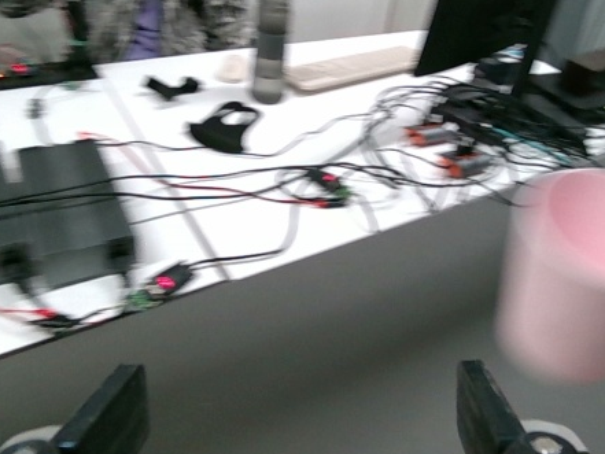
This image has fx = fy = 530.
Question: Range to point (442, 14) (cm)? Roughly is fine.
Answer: 87

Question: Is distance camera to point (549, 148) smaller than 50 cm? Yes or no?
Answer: no

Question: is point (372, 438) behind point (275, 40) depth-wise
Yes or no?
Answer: no

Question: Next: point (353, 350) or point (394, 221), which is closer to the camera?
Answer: point (353, 350)

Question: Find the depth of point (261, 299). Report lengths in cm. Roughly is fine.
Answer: 71

